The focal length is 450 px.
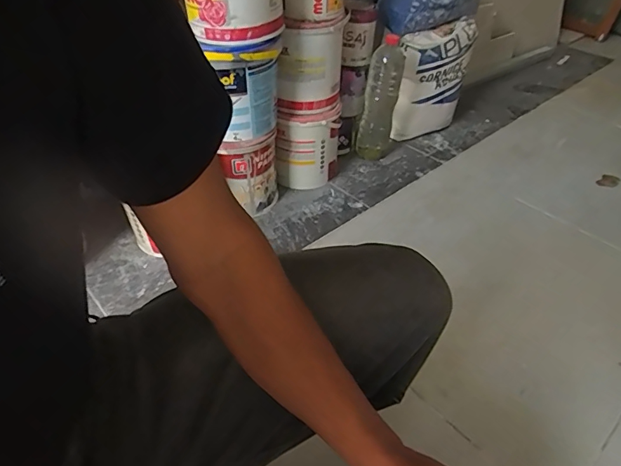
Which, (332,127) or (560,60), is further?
(560,60)

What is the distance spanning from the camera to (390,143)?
1.274 m

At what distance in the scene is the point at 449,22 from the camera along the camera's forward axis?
3.733ft

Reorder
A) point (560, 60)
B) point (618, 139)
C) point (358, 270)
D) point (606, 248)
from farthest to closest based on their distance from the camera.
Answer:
1. point (560, 60)
2. point (618, 139)
3. point (606, 248)
4. point (358, 270)

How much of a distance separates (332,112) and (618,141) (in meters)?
0.966

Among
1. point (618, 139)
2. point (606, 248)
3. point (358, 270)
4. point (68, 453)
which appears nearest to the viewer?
point (68, 453)

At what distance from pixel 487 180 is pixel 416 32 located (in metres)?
0.423

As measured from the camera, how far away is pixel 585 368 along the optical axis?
0.784 metres

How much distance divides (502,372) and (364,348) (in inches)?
17.25

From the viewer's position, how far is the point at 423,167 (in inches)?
47.50

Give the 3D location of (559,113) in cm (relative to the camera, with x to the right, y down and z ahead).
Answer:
(84.3, -40.5, 153.2)

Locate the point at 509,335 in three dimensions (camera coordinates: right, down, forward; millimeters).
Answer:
(370, 189, 850)

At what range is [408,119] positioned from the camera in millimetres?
1270

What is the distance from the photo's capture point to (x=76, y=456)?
1.057 ft

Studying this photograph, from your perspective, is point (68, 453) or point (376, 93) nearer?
point (68, 453)

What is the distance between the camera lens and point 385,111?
3.852 ft

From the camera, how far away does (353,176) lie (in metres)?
1.124

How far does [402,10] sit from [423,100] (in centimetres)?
26.7

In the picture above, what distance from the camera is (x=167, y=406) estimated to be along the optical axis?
35.7 centimetres

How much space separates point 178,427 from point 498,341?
0.655 metres

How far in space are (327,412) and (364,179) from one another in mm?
828

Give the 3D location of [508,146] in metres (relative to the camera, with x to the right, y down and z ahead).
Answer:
(0.586, -0.257, 1.335)

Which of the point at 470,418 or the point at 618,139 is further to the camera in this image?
the point at 618,139
